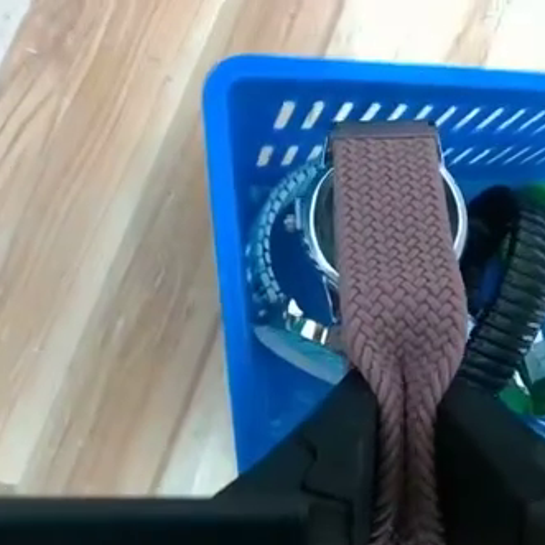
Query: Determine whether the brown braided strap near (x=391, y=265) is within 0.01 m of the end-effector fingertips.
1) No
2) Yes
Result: 1
